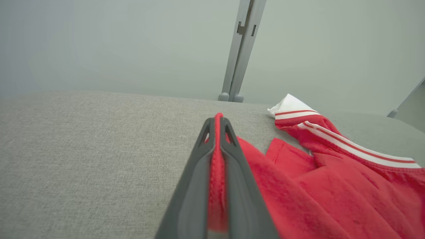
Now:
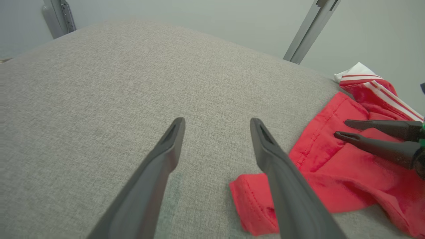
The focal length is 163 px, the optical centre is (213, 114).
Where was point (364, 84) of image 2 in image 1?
[299, 126]
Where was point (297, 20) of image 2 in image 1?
[223, 51]
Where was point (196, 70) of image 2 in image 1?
[75, 179]
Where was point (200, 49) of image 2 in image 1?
[93, 132]
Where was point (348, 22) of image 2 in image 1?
[270, 44]
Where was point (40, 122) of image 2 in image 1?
out of view
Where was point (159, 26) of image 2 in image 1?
[45, 105]
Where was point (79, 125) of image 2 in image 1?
out of view
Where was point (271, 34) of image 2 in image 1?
[202, 68]
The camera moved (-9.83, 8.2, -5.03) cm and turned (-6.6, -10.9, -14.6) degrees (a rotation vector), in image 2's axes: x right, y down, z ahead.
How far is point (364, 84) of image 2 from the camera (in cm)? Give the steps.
In image 1: (299, 126)
Lens distortion: too large to triangulate
Depth by eye ≈ 27.8 cm
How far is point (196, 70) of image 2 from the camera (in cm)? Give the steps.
In image 1: (75, 179)
Lens distortion: too large to triangulate
Depth by eye ≈ 25.0 cm
